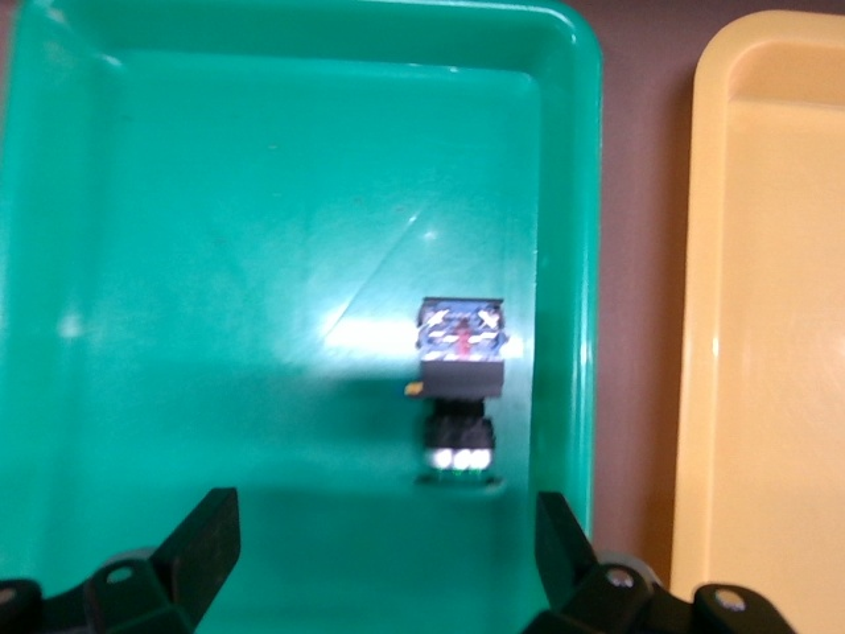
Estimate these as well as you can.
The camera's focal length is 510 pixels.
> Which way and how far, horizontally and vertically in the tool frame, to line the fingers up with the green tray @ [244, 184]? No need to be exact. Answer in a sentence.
You'd move 3 inches to the left and 4 inches up.
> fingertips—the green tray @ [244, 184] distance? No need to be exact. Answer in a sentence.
I estimate 6 inches.
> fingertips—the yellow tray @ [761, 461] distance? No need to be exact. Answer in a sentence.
I estimate 7 inches.
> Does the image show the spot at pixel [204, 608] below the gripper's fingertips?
Yes.
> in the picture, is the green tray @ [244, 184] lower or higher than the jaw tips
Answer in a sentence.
In the picture, the green tray @ [244, 184] appears higher than the jaw tips.
